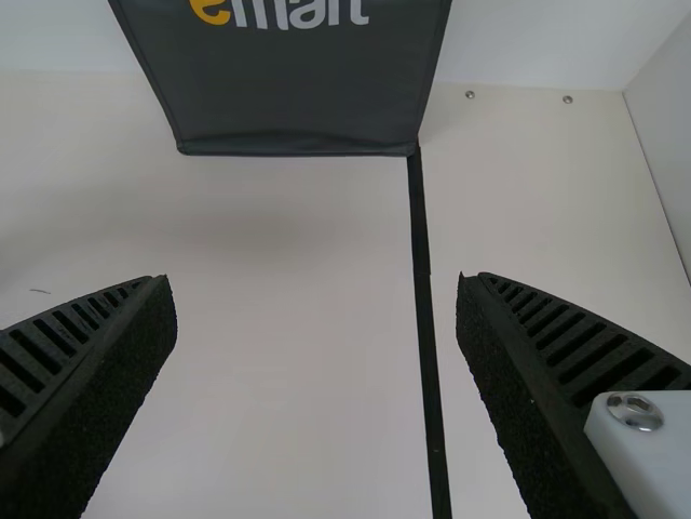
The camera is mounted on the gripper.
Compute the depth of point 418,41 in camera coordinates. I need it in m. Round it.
0.39 metres
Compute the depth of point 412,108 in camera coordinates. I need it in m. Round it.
0.47 metres
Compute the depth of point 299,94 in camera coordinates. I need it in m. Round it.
0.44 metres
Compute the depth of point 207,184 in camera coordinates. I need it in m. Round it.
0.51 metres
